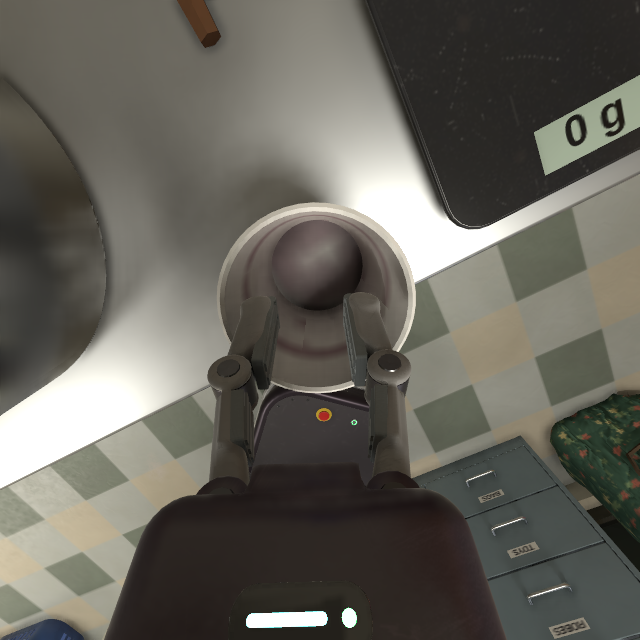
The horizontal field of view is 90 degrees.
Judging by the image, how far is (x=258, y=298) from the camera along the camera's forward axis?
121mm

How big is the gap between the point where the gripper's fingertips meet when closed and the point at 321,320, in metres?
0.086

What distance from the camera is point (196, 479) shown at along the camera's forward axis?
1.417 meters

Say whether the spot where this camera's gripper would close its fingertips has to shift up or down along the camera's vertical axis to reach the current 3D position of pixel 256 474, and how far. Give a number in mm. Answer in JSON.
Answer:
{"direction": "down", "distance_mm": 27}

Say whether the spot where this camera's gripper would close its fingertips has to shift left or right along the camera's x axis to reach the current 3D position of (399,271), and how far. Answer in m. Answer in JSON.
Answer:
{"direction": "right", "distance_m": 0.036}

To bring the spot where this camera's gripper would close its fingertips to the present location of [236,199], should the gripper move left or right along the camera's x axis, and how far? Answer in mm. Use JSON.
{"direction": "left", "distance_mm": 49}

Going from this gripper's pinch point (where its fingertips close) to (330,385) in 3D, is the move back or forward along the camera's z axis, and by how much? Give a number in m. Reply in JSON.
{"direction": "forward", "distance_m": 0.022}

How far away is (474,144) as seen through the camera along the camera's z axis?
0.173m

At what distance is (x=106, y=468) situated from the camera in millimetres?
1393

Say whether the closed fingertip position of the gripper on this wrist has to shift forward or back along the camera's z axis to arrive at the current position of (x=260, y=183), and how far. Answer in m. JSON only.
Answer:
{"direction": "forward", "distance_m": 0.076}

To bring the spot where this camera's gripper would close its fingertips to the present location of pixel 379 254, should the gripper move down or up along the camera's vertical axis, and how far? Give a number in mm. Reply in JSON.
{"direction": "up", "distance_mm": 34}

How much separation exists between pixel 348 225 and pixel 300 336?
66mm

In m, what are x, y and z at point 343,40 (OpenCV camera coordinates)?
(0.013, -0.150, 0.172)

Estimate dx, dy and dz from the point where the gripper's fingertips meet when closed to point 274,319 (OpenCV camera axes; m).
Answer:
(-0.013, -0.003, -0.003)

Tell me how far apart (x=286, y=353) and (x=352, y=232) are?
0.261ft

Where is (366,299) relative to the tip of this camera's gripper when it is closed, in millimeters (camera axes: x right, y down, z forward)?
(21, -10, -2)

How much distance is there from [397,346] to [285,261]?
0.346ft

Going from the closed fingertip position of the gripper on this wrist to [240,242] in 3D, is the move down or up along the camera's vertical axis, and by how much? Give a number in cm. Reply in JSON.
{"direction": "up", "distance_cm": 3.2}

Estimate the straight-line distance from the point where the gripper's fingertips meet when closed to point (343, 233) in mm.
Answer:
103

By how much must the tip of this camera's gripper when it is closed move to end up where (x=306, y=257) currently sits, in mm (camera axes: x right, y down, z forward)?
(-5, -44, 89)
